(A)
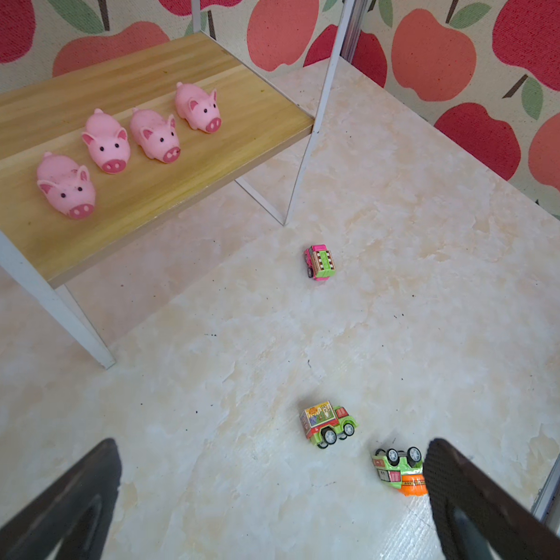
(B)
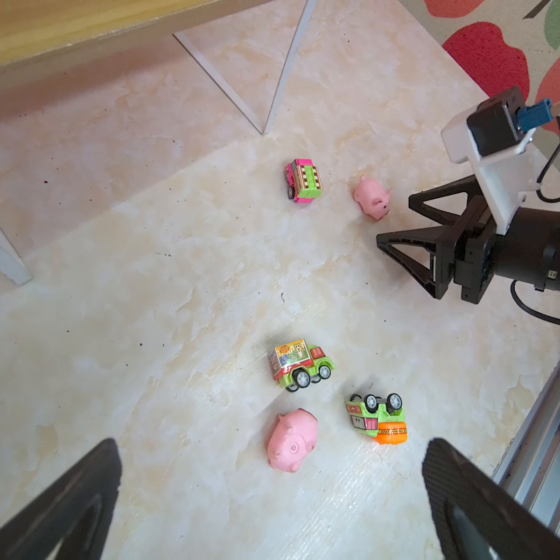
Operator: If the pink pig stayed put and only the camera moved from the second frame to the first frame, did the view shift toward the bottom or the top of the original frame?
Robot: the bottom
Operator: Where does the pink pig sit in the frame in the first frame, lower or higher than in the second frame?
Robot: higher
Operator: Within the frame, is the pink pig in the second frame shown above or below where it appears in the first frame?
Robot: below
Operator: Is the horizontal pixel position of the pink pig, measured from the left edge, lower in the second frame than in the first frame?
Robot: no
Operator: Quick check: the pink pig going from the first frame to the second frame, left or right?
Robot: right
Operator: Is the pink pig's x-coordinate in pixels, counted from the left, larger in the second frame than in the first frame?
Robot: yes
